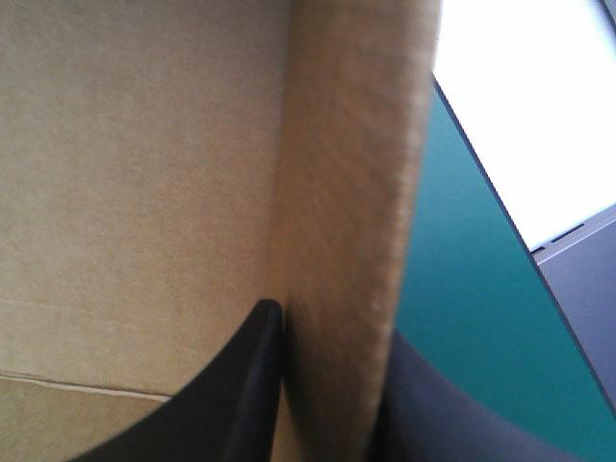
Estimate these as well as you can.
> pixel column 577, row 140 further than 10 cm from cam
Yes
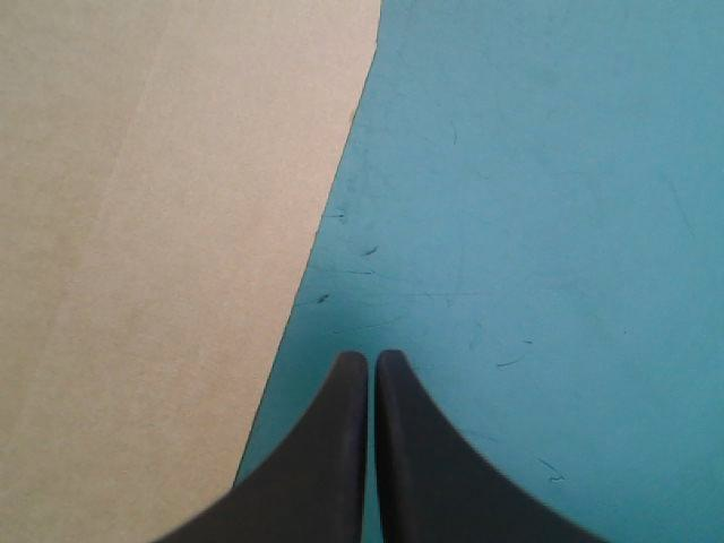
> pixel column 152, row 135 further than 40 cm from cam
No
